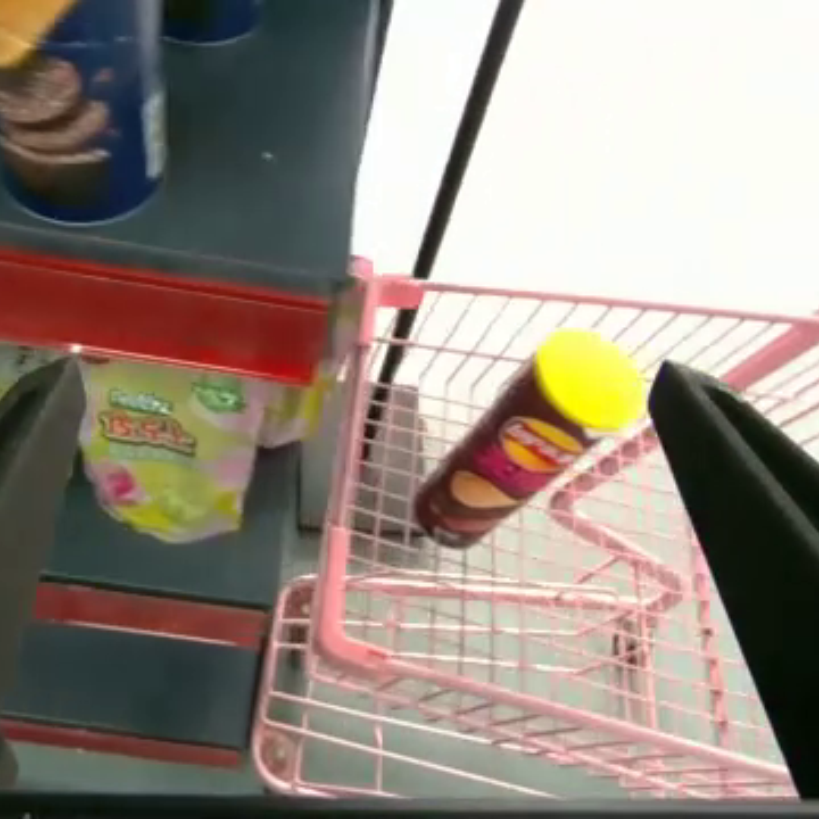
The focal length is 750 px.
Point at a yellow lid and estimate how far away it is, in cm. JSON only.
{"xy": [590, 378], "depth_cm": 44.0}
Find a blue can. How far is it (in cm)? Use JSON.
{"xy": [69, 67], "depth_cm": 22.6}
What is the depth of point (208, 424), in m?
0.548
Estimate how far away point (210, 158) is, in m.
0.316
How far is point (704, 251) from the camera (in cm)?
184.1
